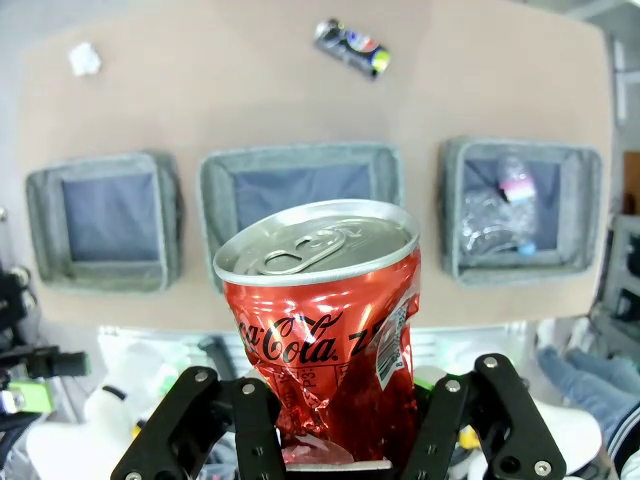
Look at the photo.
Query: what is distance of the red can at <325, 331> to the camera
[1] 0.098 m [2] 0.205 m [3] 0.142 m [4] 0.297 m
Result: 1
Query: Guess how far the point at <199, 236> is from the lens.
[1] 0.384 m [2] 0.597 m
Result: 2
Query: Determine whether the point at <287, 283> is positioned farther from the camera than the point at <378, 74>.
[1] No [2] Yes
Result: 1
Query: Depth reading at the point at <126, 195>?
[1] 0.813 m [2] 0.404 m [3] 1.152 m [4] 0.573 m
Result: 4
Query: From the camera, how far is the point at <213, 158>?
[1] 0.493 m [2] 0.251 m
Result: 1
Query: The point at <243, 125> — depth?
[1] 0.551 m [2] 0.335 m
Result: 1
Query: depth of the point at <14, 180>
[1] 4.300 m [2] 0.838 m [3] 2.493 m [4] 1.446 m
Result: 4
